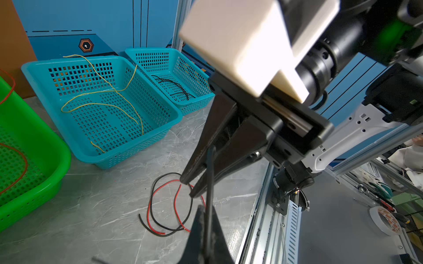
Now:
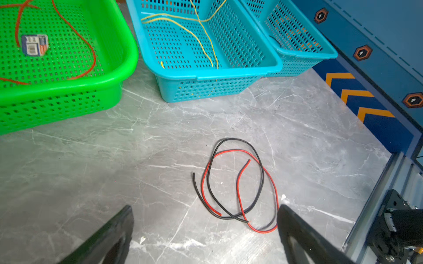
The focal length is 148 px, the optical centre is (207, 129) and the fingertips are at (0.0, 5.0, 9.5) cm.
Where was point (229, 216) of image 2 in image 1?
[173, 231]
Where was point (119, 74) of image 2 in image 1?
[59, 174]
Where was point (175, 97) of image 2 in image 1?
[110, 164]
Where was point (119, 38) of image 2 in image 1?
[49, 144]
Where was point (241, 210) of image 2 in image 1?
[180, 223]
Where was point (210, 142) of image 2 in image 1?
[147, 185]
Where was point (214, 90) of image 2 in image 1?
[141, 147]
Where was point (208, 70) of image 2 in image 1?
[133, 140]
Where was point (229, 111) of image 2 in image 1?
[159, 155]
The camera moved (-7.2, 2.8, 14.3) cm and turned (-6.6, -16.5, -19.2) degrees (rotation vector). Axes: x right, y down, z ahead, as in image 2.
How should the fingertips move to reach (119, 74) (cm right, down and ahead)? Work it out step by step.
Same point in image 1: (59, 174)
Lens distortion: small, but non-square pixels can throw off triangulation
Depth by eye ≈ 17.8 cm
Right of the camera ≈ -10.5 cm
Down from the camera ≈ -6.2 cm
Offset = (right, down, depth) - fingertips = (-10.5, -6.2, 17.8) - (0.0, 5.0, 9.5) = (-10.5, -11.2, 8.3) cm
Would closing now pinch that exact spot? no
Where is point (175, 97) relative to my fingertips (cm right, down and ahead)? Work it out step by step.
Same point in image 1: (110, 164)
Lens distortion: small, but non-square pixels can throw off triangulation
Depth by eye ≈ 27.4 cm
Right of the camera ≈ -5.9 cm
Down from the camera ≈ -5.5 cm
Offset = (right, down, depth) - fingertips = (-5.9, -5.5, 27.4) - (0.0, 5.0, 9.5) = (-5.9, -10.5, 17.9) cm
Would closing now pinch that exact spot? no
